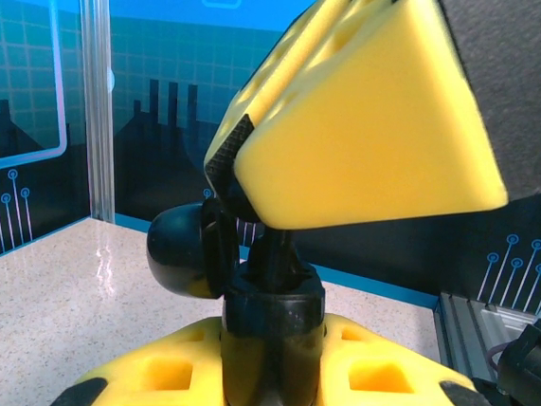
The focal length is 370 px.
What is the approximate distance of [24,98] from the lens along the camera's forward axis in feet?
2.045

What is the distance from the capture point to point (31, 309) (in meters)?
0.497

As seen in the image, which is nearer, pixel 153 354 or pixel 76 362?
pixel 153 354

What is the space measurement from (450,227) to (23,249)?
2.438 ft

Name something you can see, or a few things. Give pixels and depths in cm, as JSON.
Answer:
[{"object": "glossy black charging case", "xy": [271, 328], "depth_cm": 7.1}]

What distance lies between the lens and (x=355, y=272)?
2.319 feet

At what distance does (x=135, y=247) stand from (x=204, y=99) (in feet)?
1.015

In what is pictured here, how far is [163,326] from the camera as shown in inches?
19.57

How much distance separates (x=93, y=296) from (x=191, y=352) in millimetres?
534

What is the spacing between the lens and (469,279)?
64.3 centimetres

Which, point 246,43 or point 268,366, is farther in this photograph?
point 246,43

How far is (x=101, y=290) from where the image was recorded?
1.822 feet

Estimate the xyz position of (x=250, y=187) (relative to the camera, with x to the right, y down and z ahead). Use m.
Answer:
(-0.003, -0.003, 0.062)

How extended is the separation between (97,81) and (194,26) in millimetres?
234

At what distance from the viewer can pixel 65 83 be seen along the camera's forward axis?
27.38 inches

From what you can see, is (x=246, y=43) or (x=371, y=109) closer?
(x=371, y=109)

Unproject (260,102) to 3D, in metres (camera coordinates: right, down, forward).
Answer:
(-0.002, -0.023, 0.084)

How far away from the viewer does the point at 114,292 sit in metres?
0.557
